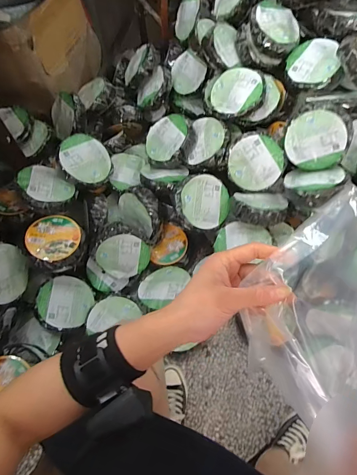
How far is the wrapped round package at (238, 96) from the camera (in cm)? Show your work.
Edge pixels: (204, 97), (263, 97)
True size ≈ 17.7 cm
Size in pixels = 263 − 204 = 59 px
Focal length ≈ 330 px
Depth = focal length × true size ÷ size in pixels = 330 × 17.7 ÷ 59 = 99.0 cm
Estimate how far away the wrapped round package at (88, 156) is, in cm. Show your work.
Edge pixels: (58, 160), (111, 160)
True size ≈ 16.0 cm
Size in pixels = 111 − 58 = 53 px
Depth = focal length × true size ÷ size in pixels = 330 × 16.0 ÷ 53 = 99.6 cm
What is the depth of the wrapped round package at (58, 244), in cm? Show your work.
Edge pixels: (24, 243), (84, 243)
True size ≈ 16.9 cm
Size in pixels = 84 − 24 = 60 px
Depth = focal length × true size ÷ size in pixels = 330 × 16.9 ÷ 60 = 92.9 cm
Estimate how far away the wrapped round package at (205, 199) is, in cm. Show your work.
Edge pixels: (202, 173), (202, 230)
True size ≈ 16.8 cm
Size in pixels = 230 − 173 = 57 px
Depth = focal length × true size ÷ size in pixels = 330 × 16.8 ÷ 57 = 97.3 cm
